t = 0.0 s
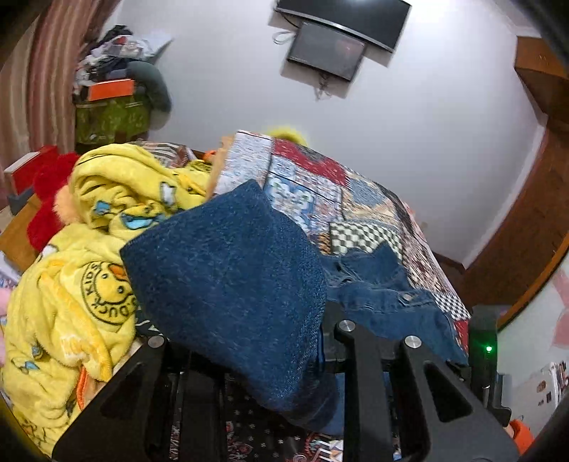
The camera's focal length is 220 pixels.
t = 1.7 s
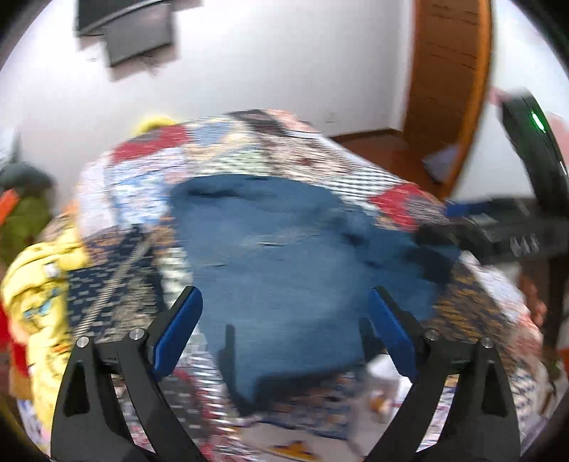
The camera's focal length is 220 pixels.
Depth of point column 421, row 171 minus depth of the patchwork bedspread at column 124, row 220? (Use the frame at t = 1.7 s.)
1069 millimetres
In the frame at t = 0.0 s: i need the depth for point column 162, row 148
737 millimetres
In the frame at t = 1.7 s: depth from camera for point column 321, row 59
1184 millimetres
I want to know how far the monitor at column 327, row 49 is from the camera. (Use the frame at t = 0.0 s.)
881 millimetres
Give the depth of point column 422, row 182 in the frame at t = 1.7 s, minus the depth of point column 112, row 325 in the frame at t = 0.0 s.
1159 millimetres
